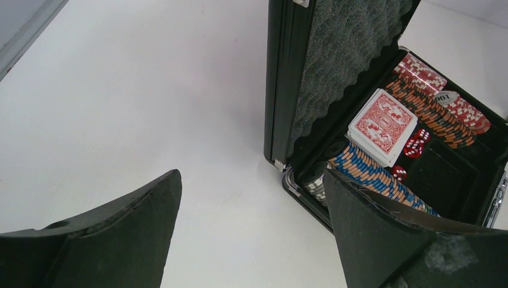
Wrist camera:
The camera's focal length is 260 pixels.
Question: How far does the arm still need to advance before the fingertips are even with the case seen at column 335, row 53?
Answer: around 4.9 inches

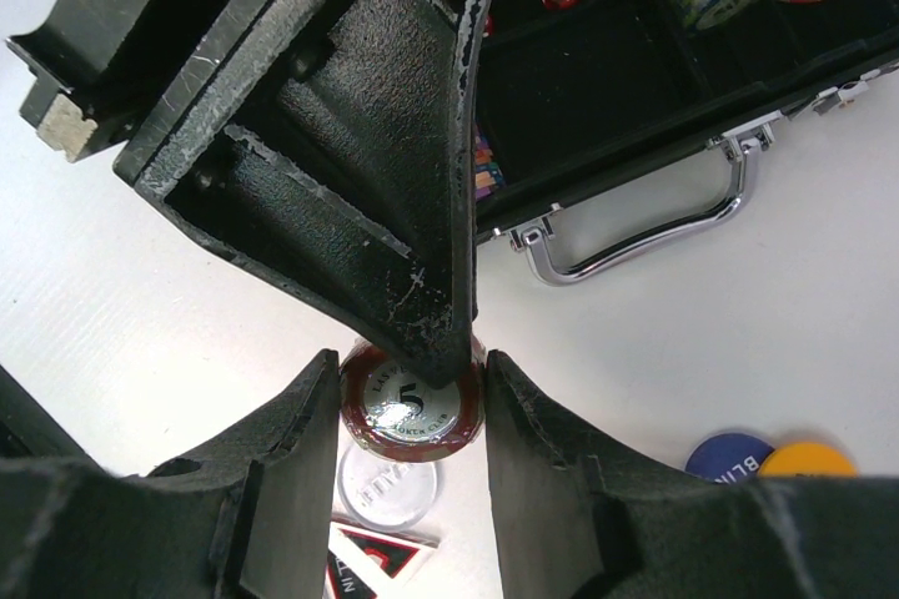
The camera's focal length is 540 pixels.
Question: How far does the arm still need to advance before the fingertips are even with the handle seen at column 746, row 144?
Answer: around 4.8 inches

